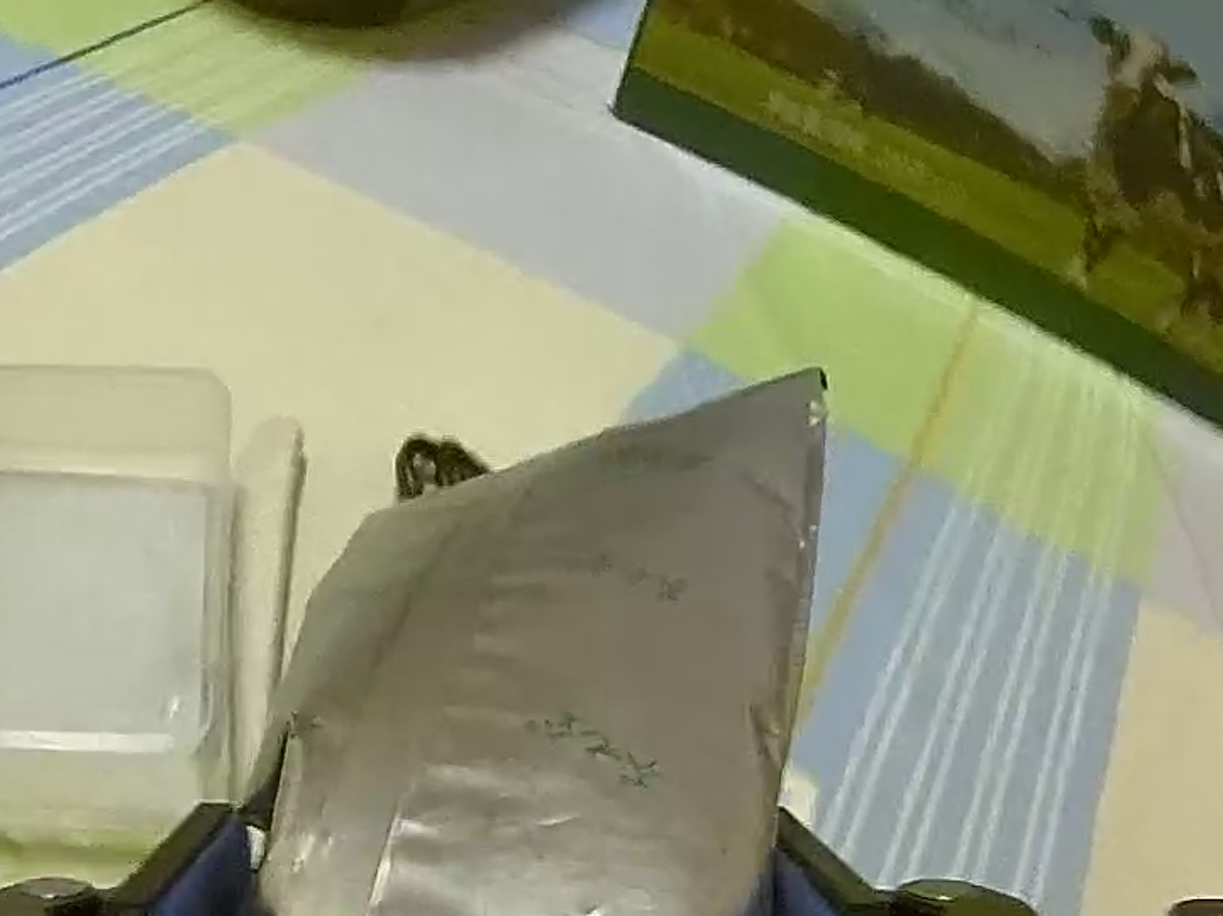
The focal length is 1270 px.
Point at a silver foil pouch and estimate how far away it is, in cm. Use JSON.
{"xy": [602, 827], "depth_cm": 11.5}
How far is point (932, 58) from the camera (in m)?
0.363
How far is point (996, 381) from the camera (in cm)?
36.9
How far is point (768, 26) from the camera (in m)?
0.381
